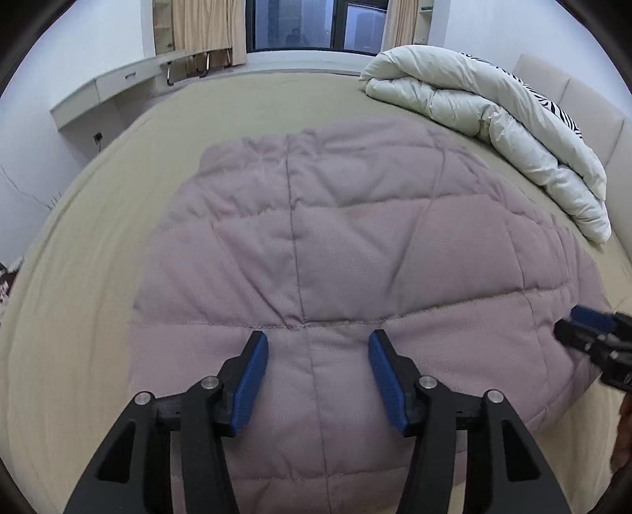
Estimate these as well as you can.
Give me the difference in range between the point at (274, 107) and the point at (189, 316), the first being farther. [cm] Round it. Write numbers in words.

Forty-one centimetres.

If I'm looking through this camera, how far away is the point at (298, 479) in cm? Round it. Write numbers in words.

Eight centimetres.

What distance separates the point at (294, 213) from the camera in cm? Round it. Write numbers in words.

Fifteen centimetres.

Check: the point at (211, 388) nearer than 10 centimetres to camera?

Yes.

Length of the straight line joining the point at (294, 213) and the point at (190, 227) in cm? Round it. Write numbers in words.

Eight centimetres.

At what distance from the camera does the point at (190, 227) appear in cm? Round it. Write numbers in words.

Fifteen centimetres.

